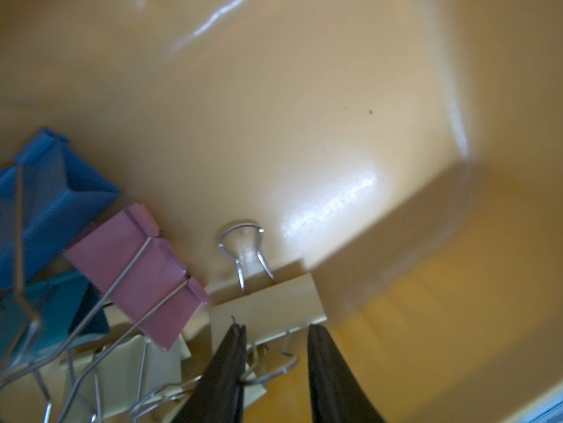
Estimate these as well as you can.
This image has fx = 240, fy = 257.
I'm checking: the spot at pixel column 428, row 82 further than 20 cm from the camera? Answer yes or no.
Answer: No
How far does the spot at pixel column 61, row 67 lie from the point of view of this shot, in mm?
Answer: 70 mm from the camera.
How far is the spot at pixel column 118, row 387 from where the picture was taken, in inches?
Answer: It's roughly 3.9 in from the lens.
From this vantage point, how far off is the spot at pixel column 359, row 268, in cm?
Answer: Maybe 12.7 cm.
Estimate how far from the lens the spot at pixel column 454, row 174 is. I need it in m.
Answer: Its depth is about 0.115 m.
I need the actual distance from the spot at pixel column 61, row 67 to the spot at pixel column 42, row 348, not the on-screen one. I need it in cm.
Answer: I get 8.4 cm.
